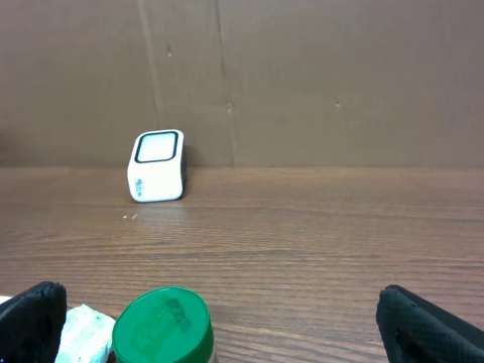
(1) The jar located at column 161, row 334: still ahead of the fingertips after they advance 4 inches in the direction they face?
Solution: No.
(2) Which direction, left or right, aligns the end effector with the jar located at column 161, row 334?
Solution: Left.
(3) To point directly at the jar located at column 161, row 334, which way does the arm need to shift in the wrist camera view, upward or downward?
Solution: Down.
